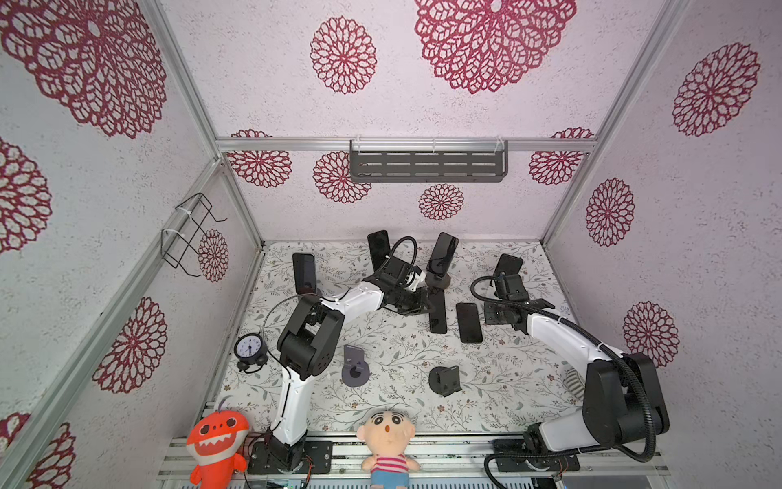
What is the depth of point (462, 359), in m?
0.922
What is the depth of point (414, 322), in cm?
100.6
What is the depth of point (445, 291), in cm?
108.8
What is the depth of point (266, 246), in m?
1.265
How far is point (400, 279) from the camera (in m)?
0.817
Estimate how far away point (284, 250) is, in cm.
122.6
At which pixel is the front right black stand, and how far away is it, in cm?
(441, 376), 80.3 cm
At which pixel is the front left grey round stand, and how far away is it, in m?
(355, 371), 0.846 m
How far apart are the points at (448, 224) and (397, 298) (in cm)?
53.0
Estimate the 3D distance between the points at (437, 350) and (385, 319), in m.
0.198
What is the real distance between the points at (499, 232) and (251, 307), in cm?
99.9
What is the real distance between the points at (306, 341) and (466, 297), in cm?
66.7
